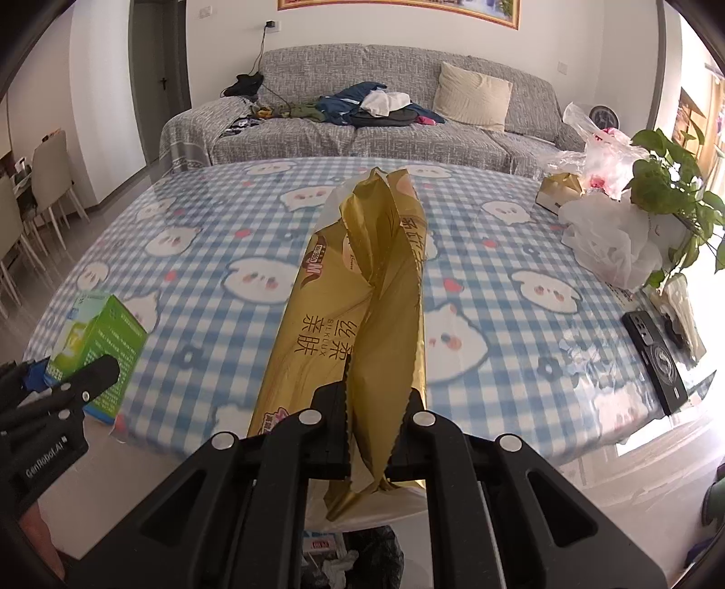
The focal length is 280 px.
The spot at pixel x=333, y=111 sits 1041 mm from the camera.
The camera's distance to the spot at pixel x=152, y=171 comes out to 2143 mm.
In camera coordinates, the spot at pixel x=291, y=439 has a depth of 64 mm.
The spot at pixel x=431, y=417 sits 75 mm from the camera.
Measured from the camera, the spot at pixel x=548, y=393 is 207 mm away.
